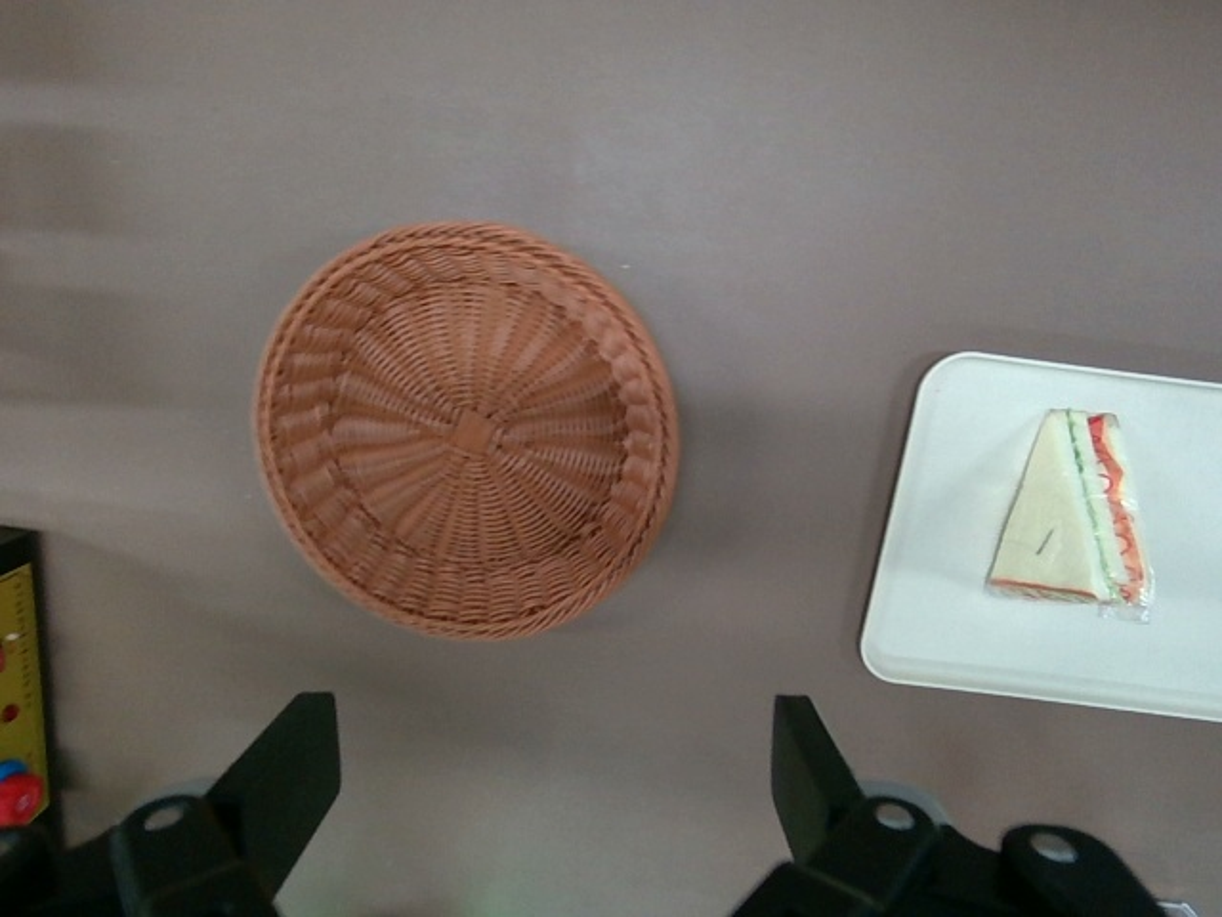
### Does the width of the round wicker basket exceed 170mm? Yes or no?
Yes.

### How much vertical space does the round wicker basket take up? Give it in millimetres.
61

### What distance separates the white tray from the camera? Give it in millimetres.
583

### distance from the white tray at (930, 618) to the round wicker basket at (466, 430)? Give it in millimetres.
389

